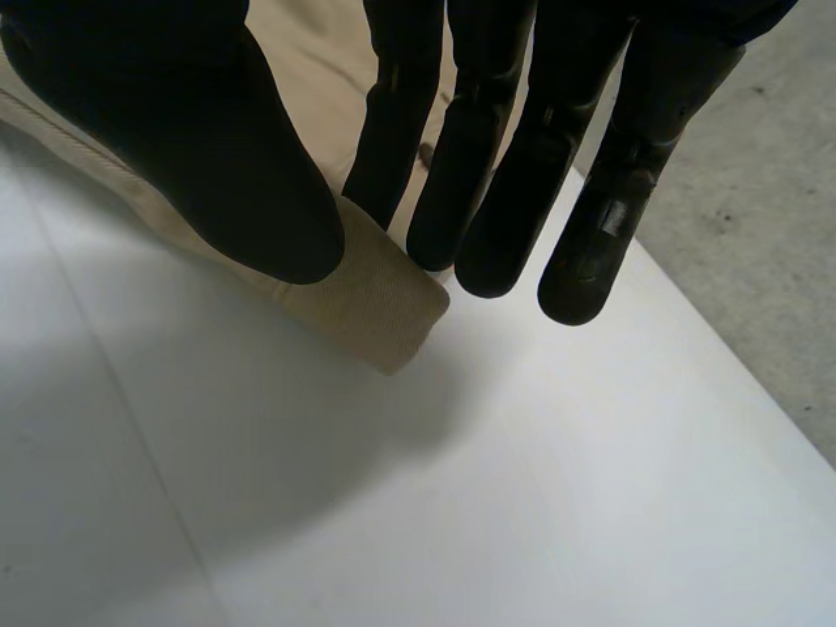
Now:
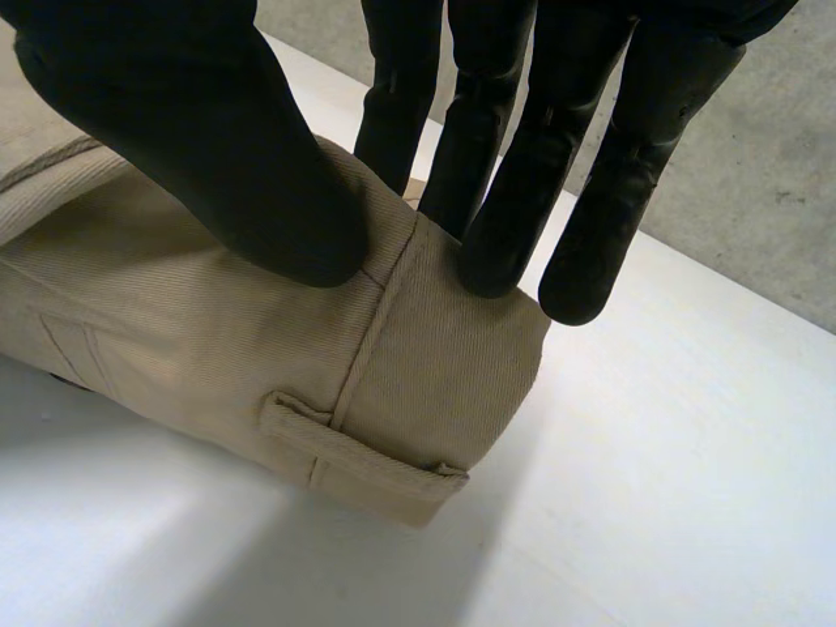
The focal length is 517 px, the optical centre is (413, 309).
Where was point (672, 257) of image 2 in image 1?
[752, 388]
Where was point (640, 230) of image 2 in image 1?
[722, 340]
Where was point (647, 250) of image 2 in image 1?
[727, 366]
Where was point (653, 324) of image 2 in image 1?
[728, 473]
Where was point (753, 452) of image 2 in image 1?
out of view
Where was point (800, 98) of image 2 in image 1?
out of view
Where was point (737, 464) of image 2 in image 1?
out of view
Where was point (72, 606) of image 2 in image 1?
out of view
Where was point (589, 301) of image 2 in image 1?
on the gripper
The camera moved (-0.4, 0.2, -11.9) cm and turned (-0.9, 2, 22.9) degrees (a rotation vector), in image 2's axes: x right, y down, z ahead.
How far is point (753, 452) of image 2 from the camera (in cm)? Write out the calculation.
Match in image 1: out of view, so can't triangulate
Depth ~ 31.2 cm
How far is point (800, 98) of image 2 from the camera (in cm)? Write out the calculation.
Match in image 1: out of view, so can't triangulate
Depth ~ 53.0 cm
